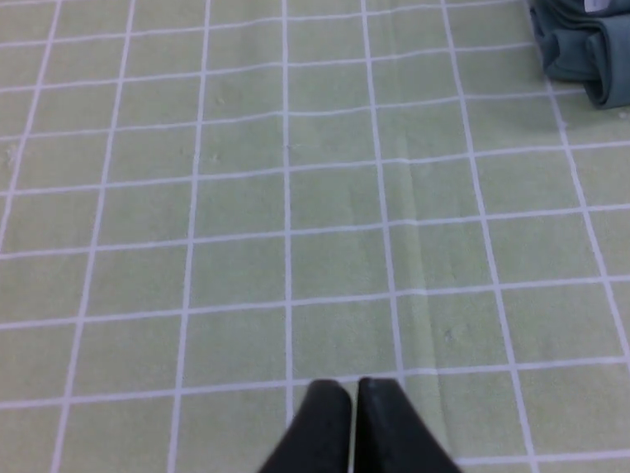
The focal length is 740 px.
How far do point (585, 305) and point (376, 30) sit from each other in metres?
0.21

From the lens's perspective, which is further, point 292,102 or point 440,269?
point 292,102

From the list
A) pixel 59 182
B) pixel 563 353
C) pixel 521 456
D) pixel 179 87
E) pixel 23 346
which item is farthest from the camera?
pixel 179 87

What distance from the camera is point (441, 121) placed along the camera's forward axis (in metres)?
0.40

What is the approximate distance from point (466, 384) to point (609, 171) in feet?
0.45

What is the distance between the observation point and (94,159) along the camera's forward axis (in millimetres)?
403

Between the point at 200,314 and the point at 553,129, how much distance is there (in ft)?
0.67

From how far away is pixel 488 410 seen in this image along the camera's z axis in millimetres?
303

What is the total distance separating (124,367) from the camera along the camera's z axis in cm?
33.0

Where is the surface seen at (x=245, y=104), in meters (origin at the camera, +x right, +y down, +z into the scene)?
(-0.038, -0.073, 0.416)

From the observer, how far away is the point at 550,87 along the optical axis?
0.40 m

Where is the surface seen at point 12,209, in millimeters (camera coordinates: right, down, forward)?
(-154, -14, 388)

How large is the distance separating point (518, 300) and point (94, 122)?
248mm

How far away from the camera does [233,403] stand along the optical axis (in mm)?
316

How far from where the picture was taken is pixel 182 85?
42.9 centimetres

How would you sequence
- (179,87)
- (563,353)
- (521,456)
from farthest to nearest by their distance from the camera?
1. (179,87)
2. (563,353)
3. (521,456)

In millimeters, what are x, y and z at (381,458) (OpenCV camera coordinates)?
(8, 27, 89)

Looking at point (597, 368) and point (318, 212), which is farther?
point (318, 212)

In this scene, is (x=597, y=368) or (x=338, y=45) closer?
(x=597, y=368)

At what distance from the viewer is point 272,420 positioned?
1.016 ft

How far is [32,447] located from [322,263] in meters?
0.15

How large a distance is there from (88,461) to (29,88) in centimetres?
23.2

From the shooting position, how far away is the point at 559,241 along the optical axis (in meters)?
0.35
